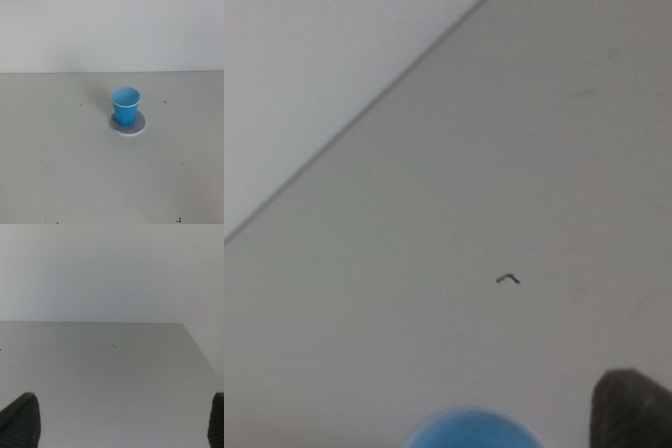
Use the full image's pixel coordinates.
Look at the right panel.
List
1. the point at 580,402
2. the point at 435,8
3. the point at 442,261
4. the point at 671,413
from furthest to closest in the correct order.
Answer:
1. the point at 435,8
2. the point at 442,261
3. the point at 580,402
4. the point at 671,413

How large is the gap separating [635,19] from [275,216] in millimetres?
277

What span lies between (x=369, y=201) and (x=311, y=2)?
140mm

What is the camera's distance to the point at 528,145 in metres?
0.56

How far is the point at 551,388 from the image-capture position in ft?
1.59

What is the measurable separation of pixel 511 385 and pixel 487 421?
0.152 ft

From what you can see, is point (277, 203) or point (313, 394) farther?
point (277, 203)

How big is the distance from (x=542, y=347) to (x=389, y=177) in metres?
0.15

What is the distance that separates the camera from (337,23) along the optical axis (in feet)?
1.59

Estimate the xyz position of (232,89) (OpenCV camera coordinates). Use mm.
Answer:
(-113, -72, 440)

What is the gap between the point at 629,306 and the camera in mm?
505

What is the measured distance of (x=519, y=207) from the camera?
53.8cm

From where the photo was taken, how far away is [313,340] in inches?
19.65

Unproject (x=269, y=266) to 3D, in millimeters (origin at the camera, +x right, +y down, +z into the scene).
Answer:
(-111, 27, 522)

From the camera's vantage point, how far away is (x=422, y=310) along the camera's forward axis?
507mm

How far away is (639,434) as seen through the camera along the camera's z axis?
108mm

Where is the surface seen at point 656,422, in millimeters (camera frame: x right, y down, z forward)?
(24, 23, 105)

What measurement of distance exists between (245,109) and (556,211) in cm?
20.0

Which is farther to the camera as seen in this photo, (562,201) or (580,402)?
(562,201)

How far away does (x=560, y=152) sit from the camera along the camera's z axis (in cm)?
55.6

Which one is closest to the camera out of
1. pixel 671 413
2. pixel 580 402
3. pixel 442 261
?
pixel 671 413

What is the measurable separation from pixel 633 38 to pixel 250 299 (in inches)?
12.09

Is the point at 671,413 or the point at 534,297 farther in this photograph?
the point at 534,297
